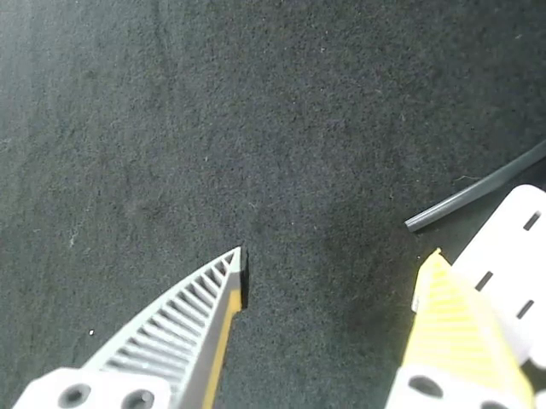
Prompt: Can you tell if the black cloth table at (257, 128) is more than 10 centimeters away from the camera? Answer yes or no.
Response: yes

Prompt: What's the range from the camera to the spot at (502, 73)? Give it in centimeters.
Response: 14.2 centimeters

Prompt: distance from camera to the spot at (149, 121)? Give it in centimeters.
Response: 20.7 centimeters

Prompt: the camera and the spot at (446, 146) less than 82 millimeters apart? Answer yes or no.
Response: no

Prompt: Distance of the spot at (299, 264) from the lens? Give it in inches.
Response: 6.2 inches

